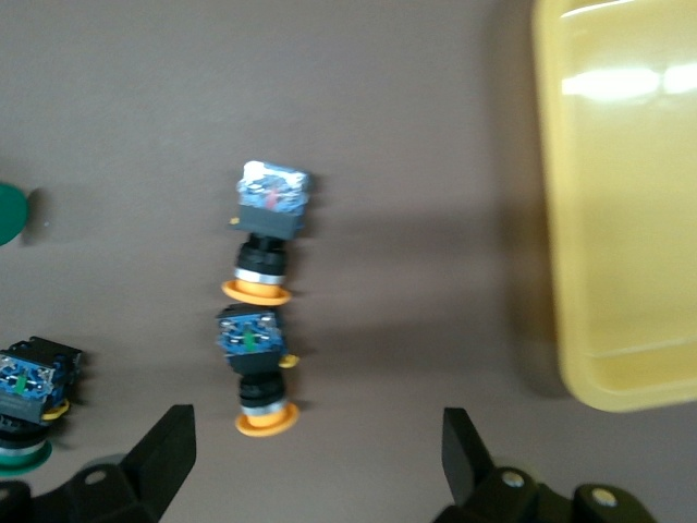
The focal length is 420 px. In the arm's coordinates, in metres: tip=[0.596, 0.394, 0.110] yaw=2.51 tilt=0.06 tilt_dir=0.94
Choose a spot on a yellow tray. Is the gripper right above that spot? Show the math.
Yellow tray: at (615, 62)
Going straight down, the gripper lands at: (332, 323)
Gap right in the picture ≈ 0.171 m
Gap up in the picture ≈ 0.159 m
Picture right, in the arm's axes = (cos(yaw), sin(yaw)) = (cos(2.51), sin(2.51)) = (-0.807, 0.590)
Picture up, in the arm's axes = (-sin(yaw), cos(yaw)) = (-0.590, -0.807)
Move = gap right * picture right + gap up * picture up = 0.171 * (-0.807, 0.590) + 0.159 * (-0.590, -0.807) = (-0.232, -0.027) m
New position = tip + move = (0.596, 0.394) + (-0.232, -0.027) = (0.364, 0.367) m
Length of the move = sqrt((-0.232)^2 + (-0.027)^2) = 0.234 m
Lined up (within 0.02 m)? 0.234 >= 0.02, so no
